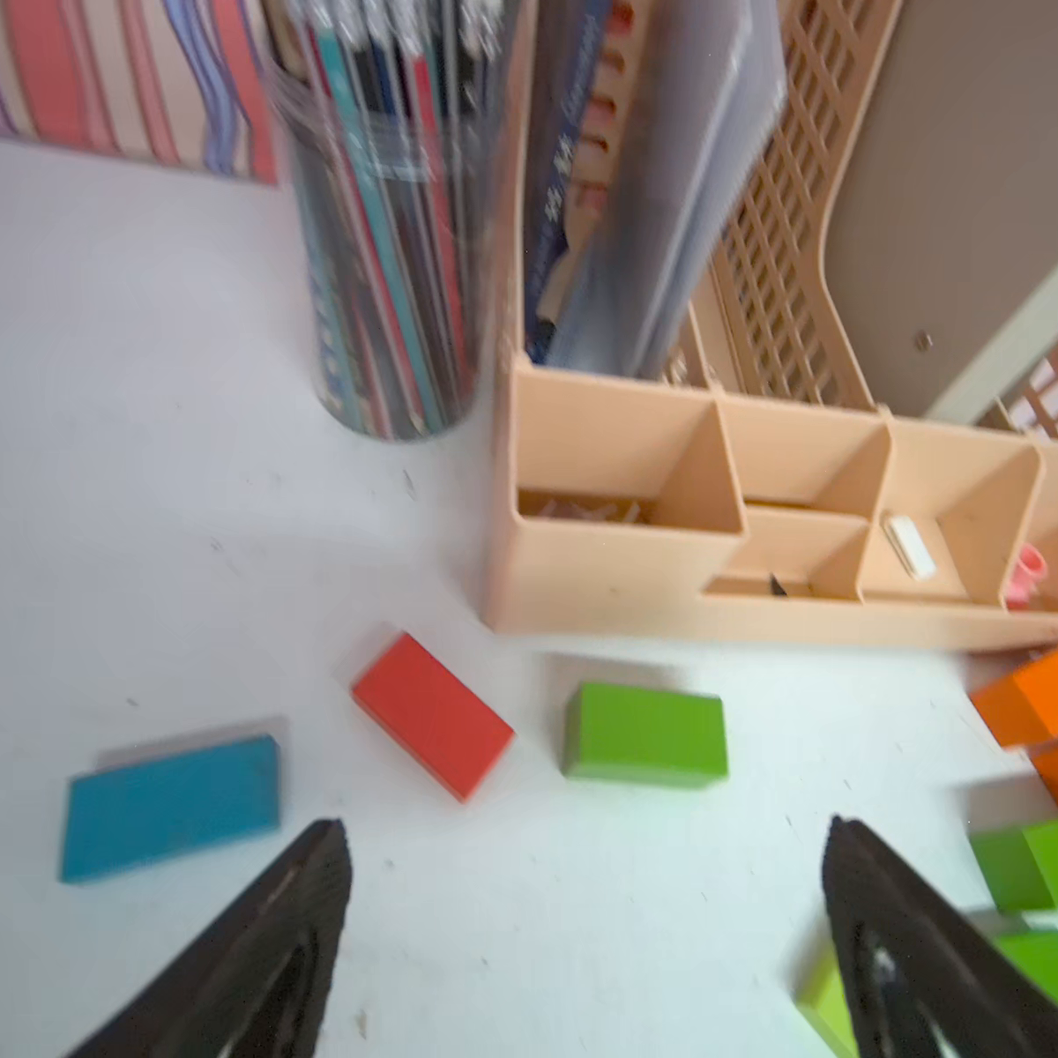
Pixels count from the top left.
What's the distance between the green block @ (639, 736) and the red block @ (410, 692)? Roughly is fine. approximately 9 cm
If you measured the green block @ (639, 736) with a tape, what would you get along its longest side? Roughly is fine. approximately 6 cm
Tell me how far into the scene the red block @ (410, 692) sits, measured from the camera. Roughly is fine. approximately 23 cm
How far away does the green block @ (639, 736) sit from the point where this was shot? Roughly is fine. approximately 23 cm
